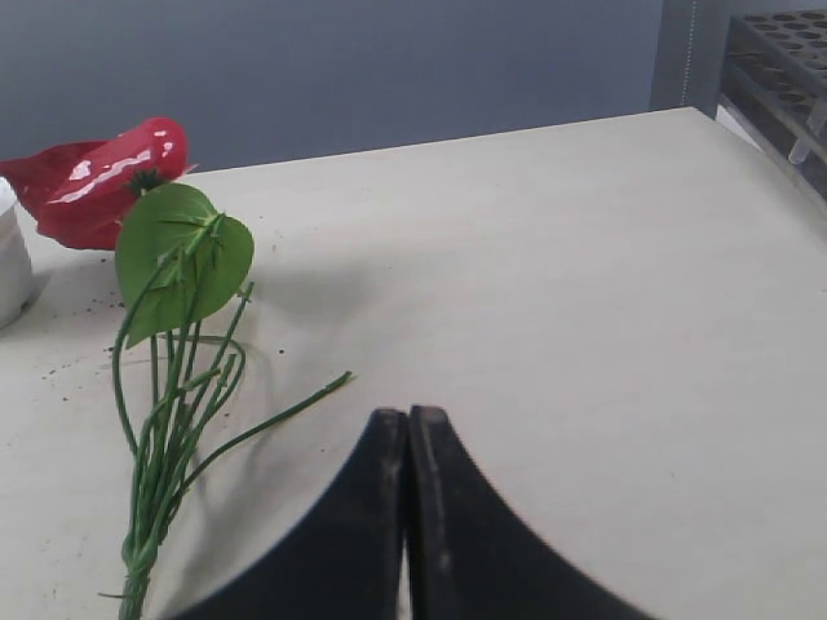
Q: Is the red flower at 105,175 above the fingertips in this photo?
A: Yes.
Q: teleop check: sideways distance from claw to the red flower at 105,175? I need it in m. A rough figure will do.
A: Close to 0.20 metres to the left.
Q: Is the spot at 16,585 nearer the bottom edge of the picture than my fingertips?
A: Yes.
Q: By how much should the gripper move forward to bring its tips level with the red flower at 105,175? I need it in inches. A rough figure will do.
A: It's 12 inches.
